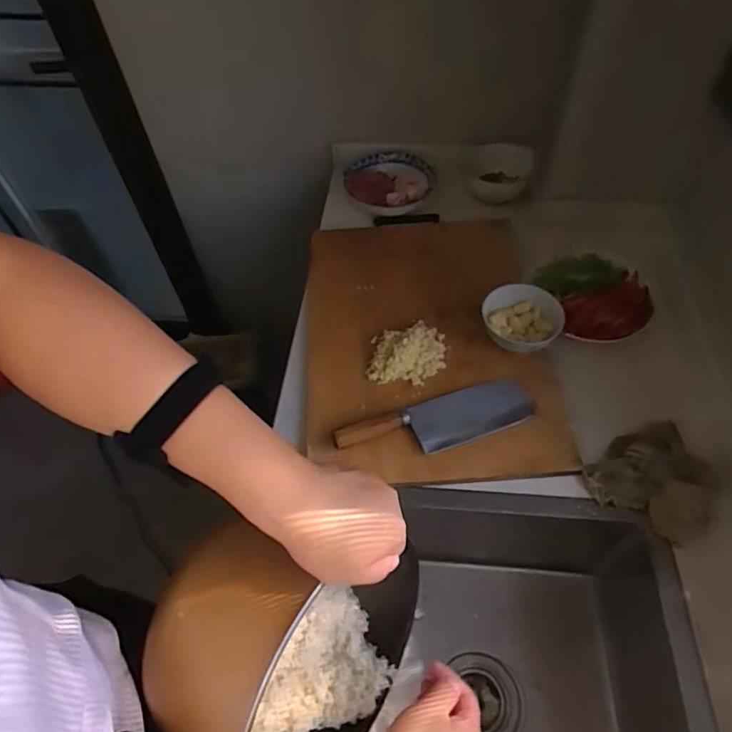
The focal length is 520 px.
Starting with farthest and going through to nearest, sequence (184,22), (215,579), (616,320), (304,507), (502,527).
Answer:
(184,22)
(616,320)
(502,527)
(215,579)
(304,507)

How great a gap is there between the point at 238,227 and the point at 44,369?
1.19 meters

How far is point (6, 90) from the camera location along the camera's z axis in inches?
48.42

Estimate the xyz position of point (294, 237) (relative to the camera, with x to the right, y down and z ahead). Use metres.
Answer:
(-0.192, -0.347, 1.412)

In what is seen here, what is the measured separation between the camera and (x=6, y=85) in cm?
121.8

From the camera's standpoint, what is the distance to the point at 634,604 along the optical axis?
79.8 centimetres

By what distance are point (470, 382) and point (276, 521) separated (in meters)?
0.44

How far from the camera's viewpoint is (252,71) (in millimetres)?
1206

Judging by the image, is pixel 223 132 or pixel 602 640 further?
pixel 223 132

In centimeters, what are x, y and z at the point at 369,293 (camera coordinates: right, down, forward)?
(0.6, -11.5, 83.1)

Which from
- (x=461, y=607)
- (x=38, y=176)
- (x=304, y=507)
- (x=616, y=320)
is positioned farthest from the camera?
(x=38, y=176)

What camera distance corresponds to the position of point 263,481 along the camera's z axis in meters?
0.33

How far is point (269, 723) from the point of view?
1.536 ft

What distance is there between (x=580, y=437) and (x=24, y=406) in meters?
1.51

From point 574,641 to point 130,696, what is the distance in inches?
27.87

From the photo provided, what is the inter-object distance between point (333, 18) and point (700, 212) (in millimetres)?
824

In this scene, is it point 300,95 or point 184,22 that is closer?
point 184,22

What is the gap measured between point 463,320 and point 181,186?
93.7cm

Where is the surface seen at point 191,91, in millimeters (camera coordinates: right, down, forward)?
(-412, -651, 1248)

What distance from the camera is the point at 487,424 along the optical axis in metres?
0.68

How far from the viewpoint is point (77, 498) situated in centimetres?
157.6

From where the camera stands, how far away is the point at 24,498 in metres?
1.53

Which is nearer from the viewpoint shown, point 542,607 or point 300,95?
point 542,607
